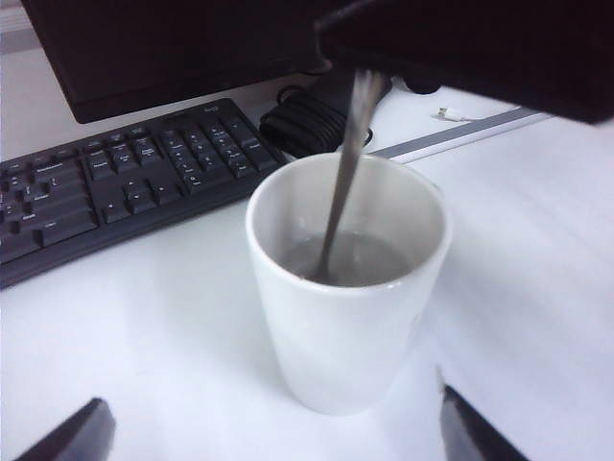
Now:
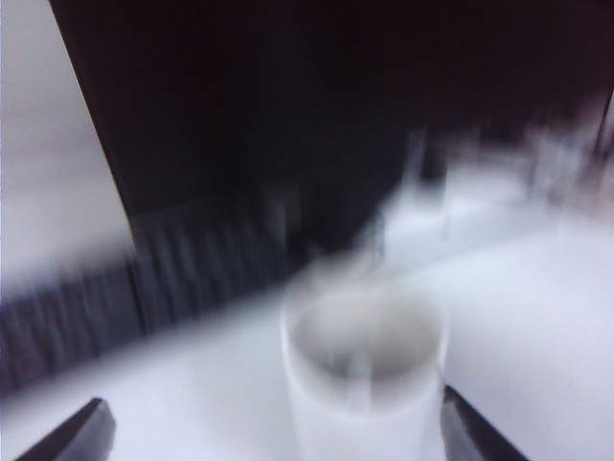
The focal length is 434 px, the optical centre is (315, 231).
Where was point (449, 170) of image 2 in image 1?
hidden
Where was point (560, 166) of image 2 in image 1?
hidden
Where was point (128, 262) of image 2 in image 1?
[76, 148]
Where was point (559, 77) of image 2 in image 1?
out of view
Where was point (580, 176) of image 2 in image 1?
hidden
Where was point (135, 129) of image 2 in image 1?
out of view
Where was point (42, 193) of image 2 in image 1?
out of view
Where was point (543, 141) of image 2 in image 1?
hidden
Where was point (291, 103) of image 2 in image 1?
out of view
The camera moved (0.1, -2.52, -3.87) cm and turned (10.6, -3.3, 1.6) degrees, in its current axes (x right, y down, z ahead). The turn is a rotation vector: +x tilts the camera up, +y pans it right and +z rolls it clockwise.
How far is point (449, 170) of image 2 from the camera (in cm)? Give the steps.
Match in image 1: hidden, so can't triangulate
Estimated depth ≈ 59.3 cm
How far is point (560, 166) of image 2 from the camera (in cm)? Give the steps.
Match in image 1: hidden, so can't triangulate
Estimated depth ≈ 60.3 cm
